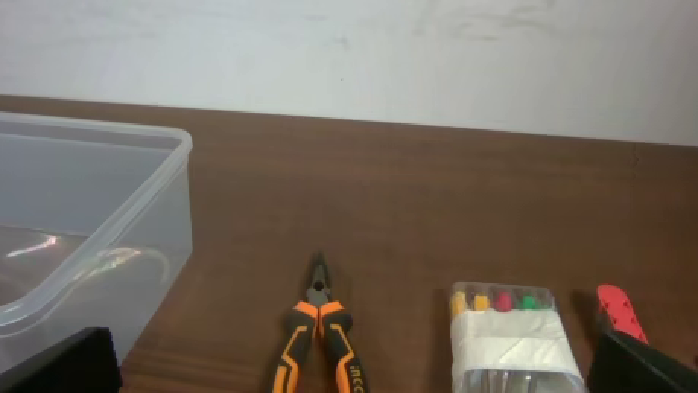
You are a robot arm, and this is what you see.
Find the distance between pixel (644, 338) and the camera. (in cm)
30.2 cm
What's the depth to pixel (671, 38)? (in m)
0.533 m
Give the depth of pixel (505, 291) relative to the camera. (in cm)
34.2 cm
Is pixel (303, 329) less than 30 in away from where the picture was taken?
Yes
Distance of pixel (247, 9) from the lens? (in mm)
573 mm
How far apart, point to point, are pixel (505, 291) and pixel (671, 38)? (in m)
0.395 m
